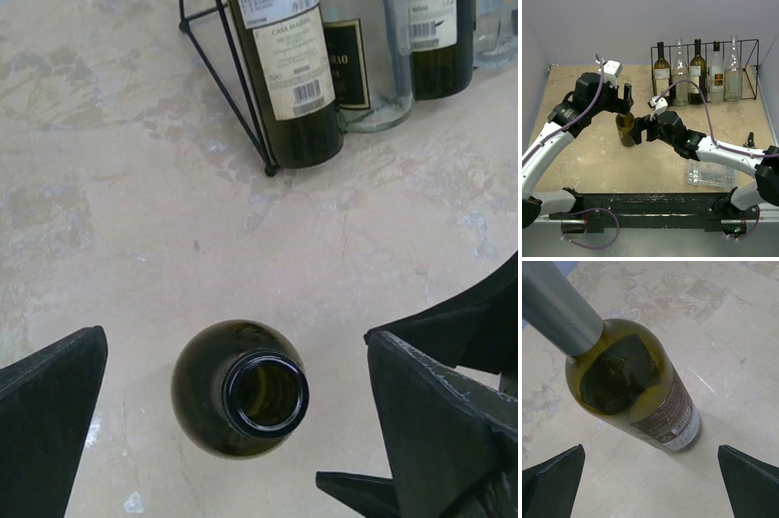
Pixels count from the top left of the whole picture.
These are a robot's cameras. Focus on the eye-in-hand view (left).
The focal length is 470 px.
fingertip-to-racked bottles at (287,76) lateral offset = Right 1.2 inches.
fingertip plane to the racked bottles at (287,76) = 11.4 inches.
